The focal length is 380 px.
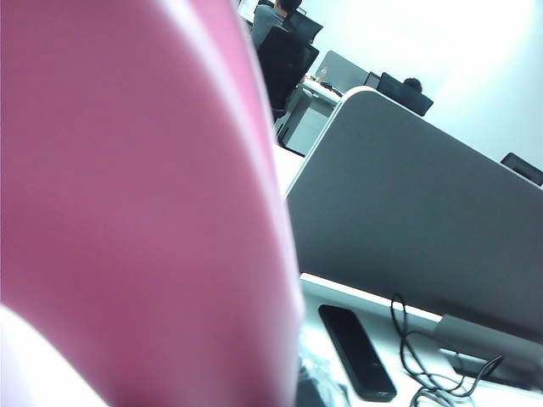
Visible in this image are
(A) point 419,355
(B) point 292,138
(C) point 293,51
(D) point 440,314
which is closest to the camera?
(A) point 419,355

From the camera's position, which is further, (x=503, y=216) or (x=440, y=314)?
(x=440, y=314)

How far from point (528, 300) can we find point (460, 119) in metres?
3.48

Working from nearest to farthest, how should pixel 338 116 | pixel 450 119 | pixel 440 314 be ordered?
pixel 338 116
pixel 440 314
pixel 450 119

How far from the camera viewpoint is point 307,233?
2.164ft

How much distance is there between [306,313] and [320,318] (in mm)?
26

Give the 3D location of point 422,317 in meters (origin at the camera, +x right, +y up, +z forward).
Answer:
(0.319, -0.252, 0.848)

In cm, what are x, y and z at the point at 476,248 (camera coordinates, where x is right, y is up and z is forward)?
(39.1, -9.1, 75.9)

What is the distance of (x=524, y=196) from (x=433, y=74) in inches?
161.73

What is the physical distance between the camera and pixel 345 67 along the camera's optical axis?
5.01 m

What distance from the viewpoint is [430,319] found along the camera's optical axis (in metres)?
0.86

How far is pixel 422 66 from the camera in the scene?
172.52 inches

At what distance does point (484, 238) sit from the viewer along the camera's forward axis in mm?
747

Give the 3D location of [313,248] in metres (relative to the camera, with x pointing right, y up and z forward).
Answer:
(0.066, -0.082, 0.681)

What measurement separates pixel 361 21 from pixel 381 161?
172.19 inches

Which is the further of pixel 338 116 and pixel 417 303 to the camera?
pixel 417 303

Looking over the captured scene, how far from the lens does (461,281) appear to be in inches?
31.51

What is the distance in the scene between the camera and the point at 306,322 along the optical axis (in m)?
0.63

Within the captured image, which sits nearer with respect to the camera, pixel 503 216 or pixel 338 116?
pixel 338 116

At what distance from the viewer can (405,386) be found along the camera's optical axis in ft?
2.04

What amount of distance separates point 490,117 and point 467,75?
0.67 metres

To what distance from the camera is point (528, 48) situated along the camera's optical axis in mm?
3539

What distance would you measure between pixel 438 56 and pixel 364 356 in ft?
14.58
